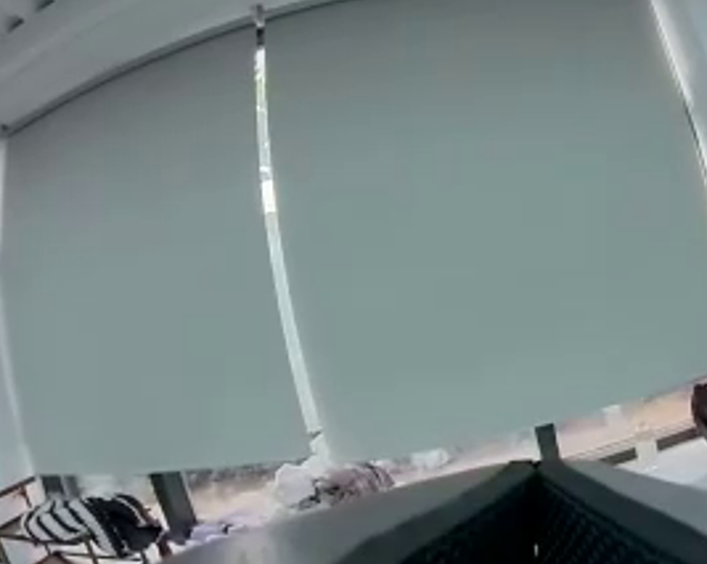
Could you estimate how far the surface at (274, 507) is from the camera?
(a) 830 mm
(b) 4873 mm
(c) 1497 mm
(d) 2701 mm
c
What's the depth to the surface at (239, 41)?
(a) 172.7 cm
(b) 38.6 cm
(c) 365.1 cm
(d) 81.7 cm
a
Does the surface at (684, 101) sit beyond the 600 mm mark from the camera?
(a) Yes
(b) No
a
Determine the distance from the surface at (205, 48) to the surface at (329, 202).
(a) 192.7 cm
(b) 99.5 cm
b
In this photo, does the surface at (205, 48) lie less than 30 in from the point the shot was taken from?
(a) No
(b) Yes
a
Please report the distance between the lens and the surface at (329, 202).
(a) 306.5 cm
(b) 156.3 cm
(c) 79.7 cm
b
